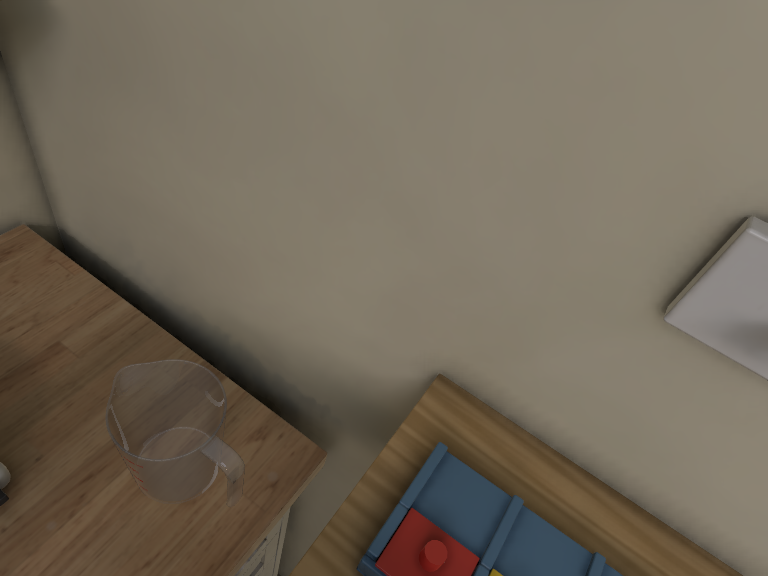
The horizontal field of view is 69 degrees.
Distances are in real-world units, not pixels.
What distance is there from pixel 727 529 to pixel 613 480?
3.85 inches

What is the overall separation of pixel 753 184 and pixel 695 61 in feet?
0.264

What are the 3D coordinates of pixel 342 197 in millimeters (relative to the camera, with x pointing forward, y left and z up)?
(527, 39, 85)

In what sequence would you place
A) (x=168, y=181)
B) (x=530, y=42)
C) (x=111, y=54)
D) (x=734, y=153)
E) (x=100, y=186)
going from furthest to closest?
1. (x=100, y=186)
2. (x=168, y=181)
3. (x=111, y=54)
4. (x=530, y=42)
5. (x=734, y=153)

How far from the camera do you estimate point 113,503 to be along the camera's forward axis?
652mm

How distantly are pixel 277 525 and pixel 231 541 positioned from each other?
0.310m

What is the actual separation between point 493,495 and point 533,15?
37.8 cm

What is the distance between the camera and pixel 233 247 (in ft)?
2.242

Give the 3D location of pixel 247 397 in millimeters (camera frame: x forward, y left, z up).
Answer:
(773, 189, -152)

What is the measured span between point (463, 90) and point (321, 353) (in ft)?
1.339

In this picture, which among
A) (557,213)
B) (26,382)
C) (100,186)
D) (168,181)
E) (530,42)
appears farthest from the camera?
(100,186)

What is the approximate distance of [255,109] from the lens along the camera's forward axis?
1.722 feet

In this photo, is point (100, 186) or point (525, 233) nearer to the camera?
point (525, 233)

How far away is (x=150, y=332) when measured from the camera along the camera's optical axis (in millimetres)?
811

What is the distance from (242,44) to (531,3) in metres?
0.263

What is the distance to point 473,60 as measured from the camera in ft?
1.245

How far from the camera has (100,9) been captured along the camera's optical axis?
56.9 centimetres

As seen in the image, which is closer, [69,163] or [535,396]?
[535,396]

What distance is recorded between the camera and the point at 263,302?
0.718 metres

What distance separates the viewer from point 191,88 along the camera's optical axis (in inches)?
22.01

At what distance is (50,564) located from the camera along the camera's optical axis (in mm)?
600

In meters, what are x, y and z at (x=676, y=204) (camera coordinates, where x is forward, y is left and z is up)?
(0.358, -0.188, 0.054)

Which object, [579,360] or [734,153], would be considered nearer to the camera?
[734,153]
